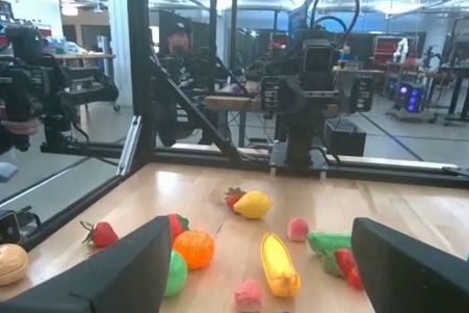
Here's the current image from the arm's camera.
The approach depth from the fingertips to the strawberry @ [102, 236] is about 29.7 centimeters.
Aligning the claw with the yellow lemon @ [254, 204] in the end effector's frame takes 3.4 centimeters to the right and 16.2 centimeters down.
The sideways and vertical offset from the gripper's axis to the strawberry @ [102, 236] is 17.4 centimeters to the left and 16.7 centimeters down.
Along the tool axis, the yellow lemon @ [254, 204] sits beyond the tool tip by 39.1 centimeters.
